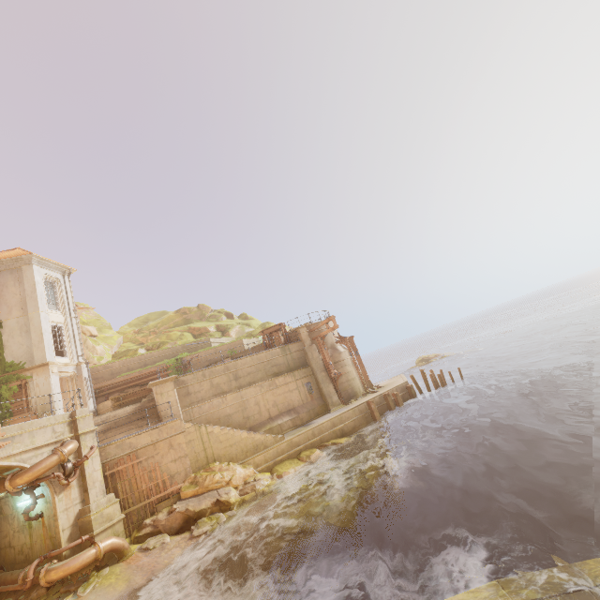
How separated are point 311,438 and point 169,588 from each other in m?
10.1

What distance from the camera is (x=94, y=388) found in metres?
24.0

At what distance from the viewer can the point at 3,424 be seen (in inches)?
749

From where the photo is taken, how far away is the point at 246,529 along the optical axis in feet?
41.1

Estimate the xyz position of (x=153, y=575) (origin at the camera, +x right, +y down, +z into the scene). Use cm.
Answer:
(-535, 1004, 1095)

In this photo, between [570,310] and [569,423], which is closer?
[569,423]

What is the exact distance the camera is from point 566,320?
145 ft

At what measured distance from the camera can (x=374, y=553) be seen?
29.2 feet

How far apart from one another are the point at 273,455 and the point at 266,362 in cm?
682

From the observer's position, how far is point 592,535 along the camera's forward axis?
6953 millimetres

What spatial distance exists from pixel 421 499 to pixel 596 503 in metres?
4.77

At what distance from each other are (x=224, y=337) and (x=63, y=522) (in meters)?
21.6

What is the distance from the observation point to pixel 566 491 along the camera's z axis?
870cm

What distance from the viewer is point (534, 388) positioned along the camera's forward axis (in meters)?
18.8

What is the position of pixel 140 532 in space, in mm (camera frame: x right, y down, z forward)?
(-7076, 10314, 13281)

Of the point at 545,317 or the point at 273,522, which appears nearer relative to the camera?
the point at 273,522

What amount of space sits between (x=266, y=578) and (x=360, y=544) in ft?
10.1

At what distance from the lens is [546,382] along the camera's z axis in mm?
19094

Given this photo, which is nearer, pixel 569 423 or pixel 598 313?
pixel 569 423

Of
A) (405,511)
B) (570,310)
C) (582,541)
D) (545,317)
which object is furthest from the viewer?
(545,317)

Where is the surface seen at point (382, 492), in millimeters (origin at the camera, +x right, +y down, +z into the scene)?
(3247, 7626, 11875)

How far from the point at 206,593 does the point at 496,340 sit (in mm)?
54752

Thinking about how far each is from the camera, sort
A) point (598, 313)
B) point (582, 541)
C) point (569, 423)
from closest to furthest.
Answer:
point (582, 541) < point (569, 423) < point (598, 313)
